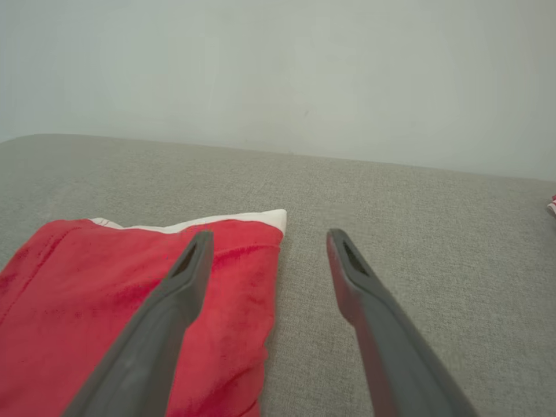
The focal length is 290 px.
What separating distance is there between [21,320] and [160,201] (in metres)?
0.173

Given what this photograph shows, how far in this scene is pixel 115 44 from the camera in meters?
0.553

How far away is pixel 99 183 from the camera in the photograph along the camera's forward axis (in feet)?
1.117

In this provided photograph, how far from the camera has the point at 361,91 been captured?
19.00 inches

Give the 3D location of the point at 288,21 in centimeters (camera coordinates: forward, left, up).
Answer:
(45.6, -1.6, 28.9)

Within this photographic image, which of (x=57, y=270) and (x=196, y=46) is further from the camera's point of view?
(x=196, y=46)

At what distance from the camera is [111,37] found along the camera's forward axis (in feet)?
1.795

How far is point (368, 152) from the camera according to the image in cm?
53.5

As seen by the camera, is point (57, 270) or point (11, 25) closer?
point (57, 270)

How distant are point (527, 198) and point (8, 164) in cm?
68.7

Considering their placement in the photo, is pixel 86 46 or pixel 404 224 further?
pixel 86 46

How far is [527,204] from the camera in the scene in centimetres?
28.3

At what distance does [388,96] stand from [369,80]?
41 millimetres

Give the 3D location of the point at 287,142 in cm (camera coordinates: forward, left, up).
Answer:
(57.1, -1.9, 12.9)

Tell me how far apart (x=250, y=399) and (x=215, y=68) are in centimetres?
53.6

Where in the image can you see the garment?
(100, 307)

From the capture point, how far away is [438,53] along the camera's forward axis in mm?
424

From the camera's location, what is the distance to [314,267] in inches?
8.66
